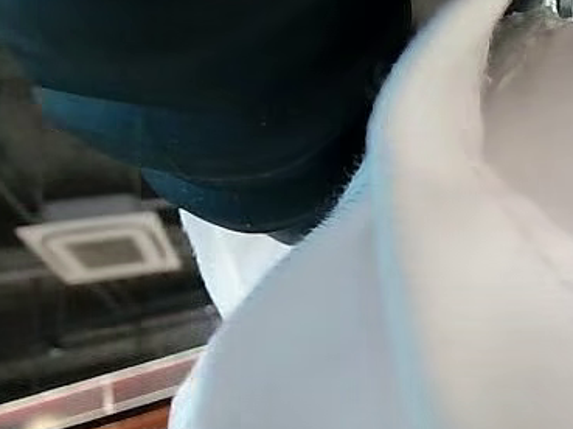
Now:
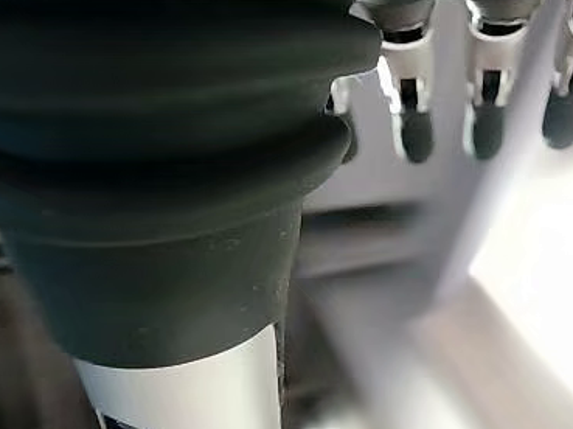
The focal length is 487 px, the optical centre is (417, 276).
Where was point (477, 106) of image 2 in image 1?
moved
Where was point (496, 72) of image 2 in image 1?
moved
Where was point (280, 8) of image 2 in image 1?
on the gripper
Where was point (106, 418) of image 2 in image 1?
on the gripper
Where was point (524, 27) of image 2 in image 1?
moved
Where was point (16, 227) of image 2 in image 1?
on the gripper
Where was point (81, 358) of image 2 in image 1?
on the gripper
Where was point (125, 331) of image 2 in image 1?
on the gripper
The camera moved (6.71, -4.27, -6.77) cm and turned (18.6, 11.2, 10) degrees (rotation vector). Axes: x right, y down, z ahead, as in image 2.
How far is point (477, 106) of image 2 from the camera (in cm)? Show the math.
Match in image 1: it moved, so can't triangulate
Estimated depth ≈ 15.6 cm
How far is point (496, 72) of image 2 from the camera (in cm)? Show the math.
Match in image 1: it moved, so can't triangulate
Estimated depth ≈ 14.6 cm
